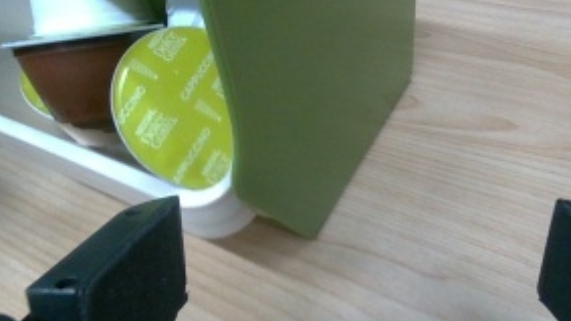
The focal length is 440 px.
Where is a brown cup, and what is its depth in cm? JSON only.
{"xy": [67, 65], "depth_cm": 13.7}
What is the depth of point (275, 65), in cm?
12.1
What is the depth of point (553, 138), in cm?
20.8
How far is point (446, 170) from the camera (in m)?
0.204
